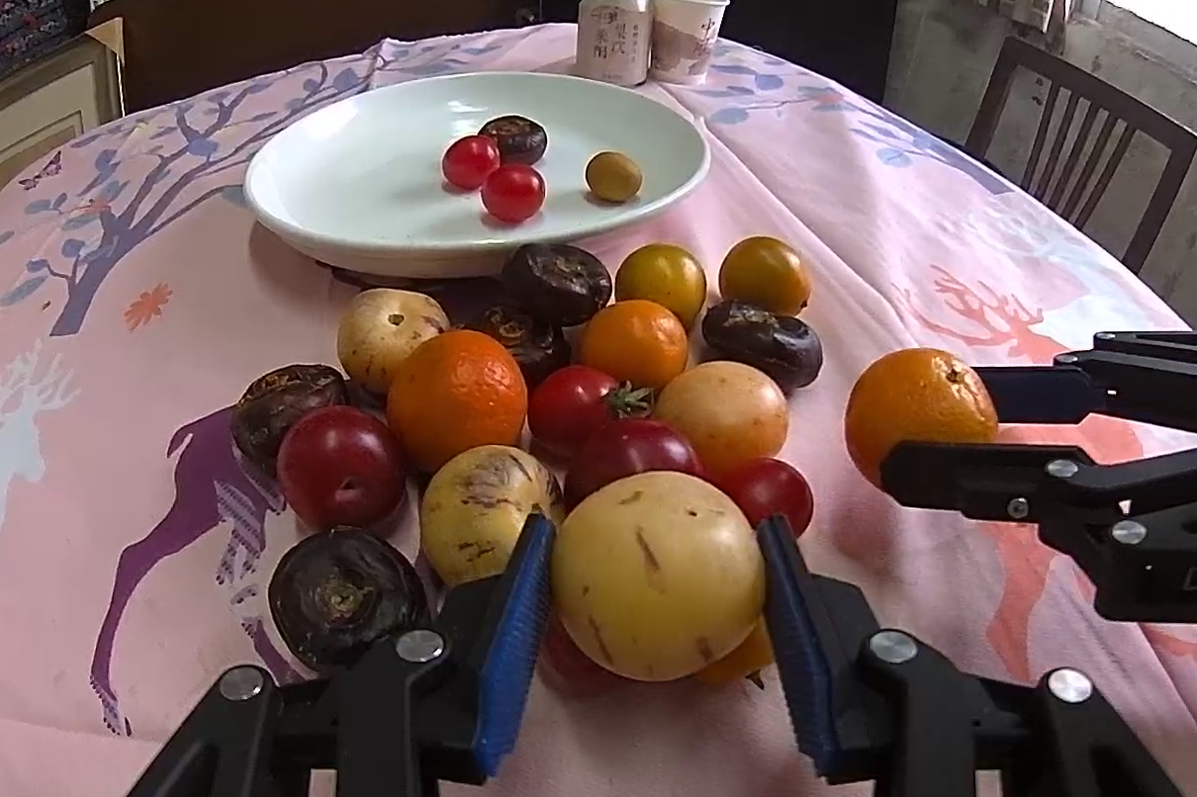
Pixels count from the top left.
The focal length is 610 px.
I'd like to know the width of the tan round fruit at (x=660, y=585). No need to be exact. 39 millimeters
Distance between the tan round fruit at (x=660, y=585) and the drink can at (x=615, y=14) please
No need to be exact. 484 millimeters
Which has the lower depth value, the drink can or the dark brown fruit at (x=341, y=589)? The dark brown fruit
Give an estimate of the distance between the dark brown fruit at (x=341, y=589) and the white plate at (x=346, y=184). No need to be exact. 259 millimeters
